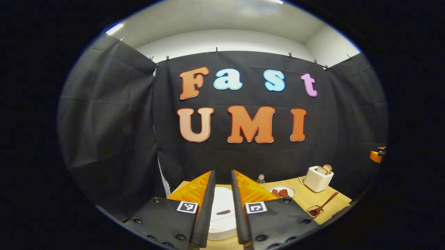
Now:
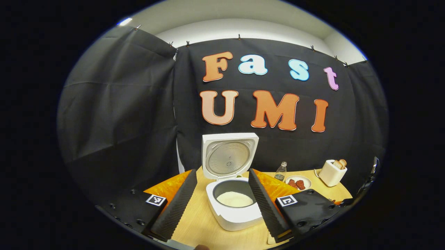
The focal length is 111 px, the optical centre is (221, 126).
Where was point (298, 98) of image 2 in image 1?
[274, 110]
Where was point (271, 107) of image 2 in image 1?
[246, 121]
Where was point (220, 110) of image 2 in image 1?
[197, 127]
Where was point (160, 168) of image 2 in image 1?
[144, 184]
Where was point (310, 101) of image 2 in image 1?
[287, 112]
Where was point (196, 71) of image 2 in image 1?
[174, 88]
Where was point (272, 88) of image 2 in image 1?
[246, 102]
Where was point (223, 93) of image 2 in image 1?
[199, 110]
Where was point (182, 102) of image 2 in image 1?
[161, 119]
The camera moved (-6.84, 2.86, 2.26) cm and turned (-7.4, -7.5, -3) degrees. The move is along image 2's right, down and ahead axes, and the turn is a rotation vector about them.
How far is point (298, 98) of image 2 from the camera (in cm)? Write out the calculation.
In image 1: (274, 110)
Lens distortion: too large to triangulate
Depth by eye ~ 66.9 cm
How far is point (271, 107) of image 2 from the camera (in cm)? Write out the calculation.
In image 1: (246, 121)
Lens distortion: too large to triangulate
Depth by eye ~ 72.9 cm
